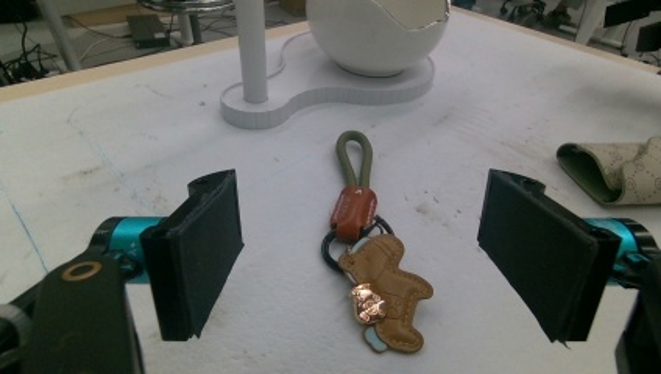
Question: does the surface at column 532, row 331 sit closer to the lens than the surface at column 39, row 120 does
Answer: yes

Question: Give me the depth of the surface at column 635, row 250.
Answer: 7.6 cm

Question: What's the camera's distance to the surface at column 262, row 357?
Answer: 14.7 cm

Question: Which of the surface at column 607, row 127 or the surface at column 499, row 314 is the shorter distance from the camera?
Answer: the surface at column 499, row 314

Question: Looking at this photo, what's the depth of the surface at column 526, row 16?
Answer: 260.9 cm

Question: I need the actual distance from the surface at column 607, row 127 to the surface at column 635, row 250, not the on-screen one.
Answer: 35.1 cm

